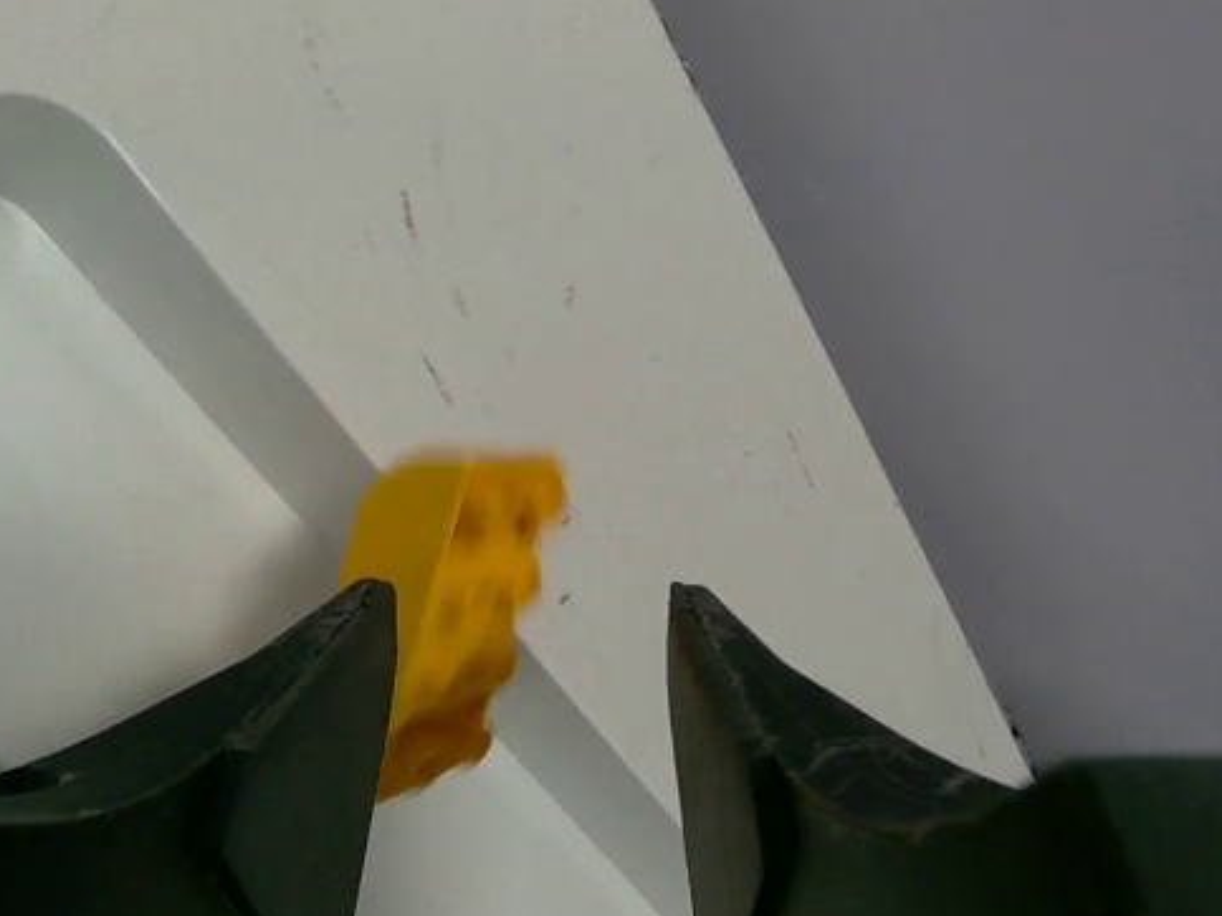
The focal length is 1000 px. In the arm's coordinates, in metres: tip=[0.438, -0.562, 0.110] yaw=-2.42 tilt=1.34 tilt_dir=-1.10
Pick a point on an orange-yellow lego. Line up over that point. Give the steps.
Orange-yellow lego: pixel (449, 527)
Spot straight below the gripper: (421, 628)
Offset right in the image: about 0.002 m
Offset up in the image: about 0.018 m
Image right, in the arm's axes = (cos(yaw), sin(yaw)) = (cos(-2.42), sin(-2.42)) = (-0.751, -0.661)
Image up, in the arm's axes = (-sin(yaw), cos(yaw)) = (0.661, -0.751)
Move = offset right * image right + offset up * image up = 0.002 * (-0.751, -0.661) + 0.018 * (0.661, -0.751) = (0.010, -0.015) m
Goal = tip + move = (0.438, -0.562) + (0.010, -0.015) = (0.448, -0.577) m
Length of the move = sqrt(0.010^2 + (-0.015)^2) = 0.018 m
Lined up already (within 0.02 m)? 0.018 < 0.02, so yes
